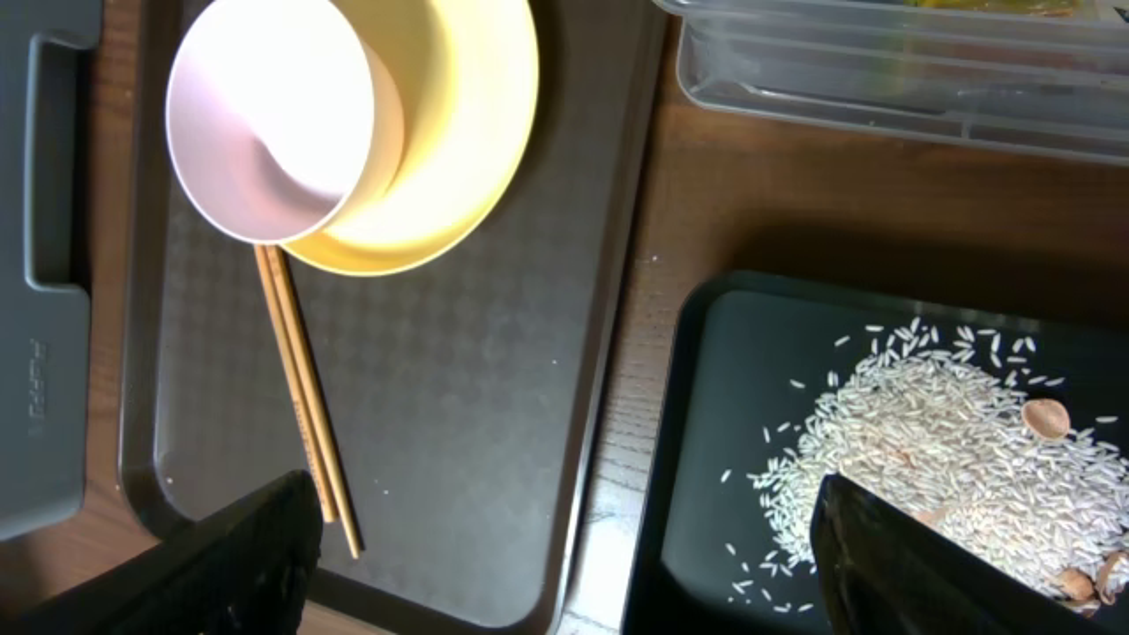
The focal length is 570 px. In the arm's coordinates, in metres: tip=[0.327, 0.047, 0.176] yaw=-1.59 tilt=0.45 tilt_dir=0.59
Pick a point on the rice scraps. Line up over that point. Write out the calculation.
Rice scraps: pixel (934, 440)
Spot straight below the gripper: (665, 364)
Gap right in the picture: about 0.112 m
Gap up in the picture: about -0.026 m
Picture right, in the arm's axes = (cos(yaw), sin(yaw)) = (cos(-1.59), sin(-1.59)) = (-0.019, -1.000)
Picture up, in the arm's axes = (-sin(yaw), cos(yaw)) = (1.000, -0.019)
Move = gap right * picture right + gap up * picture up = 0.112 * (-0.019, -1.000) + (-0.026) * (1.000, -0.019) = (-0.028, -0.112) m
Goal = tip + move = (0.327, 0.047) + (-0.028, -0.112) = (0.299, -0.065) m
Distance to move = sqrt((-0.028)^2 + (-0.112)^2) = 0.115 m
Lined up before moving (within 0.02 m)? 0.115 >= 0.02, so no
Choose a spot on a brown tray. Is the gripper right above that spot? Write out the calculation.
Brown tray: pixel (477, 406)
Spot straight below the gripper: (665, 364)
Gap right in the picture: about -0.097 m
Gap up in the picture: about -0.026 m
Picture right, in the arm's axes = (cos(yaw), sin(yaw)) = (cos(-1.59), sin(-1.59)) = (-0.019, -1.000)
Picture up, in the arm's axes = (-sin(yaw), cos(yaw)) = (1.000, -0.019)
Move = gap right * picture right + gap up * picture up = -0.097 * (-0.019, -1.000) + (-0.026) * (1.000, -0.019) = (-0.024, 0.097) m
Goal = tip + move = (0.327, 0.047) + (-0.024, 0.097) = (0.303, 0.144) m
Distance to move = sqrt((-0.024)^2 + 0.097^2) = 0.100 m
Lined up (within 0.02 m)? 0.100 >= 0.02, so no
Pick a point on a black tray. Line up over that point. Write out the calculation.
Black tray: pixel (708, 461)
Spot straight below the gripper: (665, 364)
Gap right in the picture: about 0.021 m
Gap up in the picture: about -0.045 m
Picture right, in the arm's axes = (cos(yaw), sin(yaw)) = (cos(-1.59), sin(-1.59)) = (-0.019, -1.000)
Picture up, in the arm's axes = (-sin(yaw), cos(yaw)) = (1.000, -0.019)
Move = gap right * picture right + gap up * picture up = 0.021 * (-0.019, -1.000) + (-0.045) * (1.000, -0.019) = (-0.045, -0.020) m
Goal = tip + move = (0.327, 0.047) + (-0.045, -0.020) = (0.282, 0.027) m
Distance to move = sqrt((-0.045)^2 + (-0.020)^2) = 0.049 m
Lined up before moving (within 0.02 m)? 0.049 >= 0.02, so no
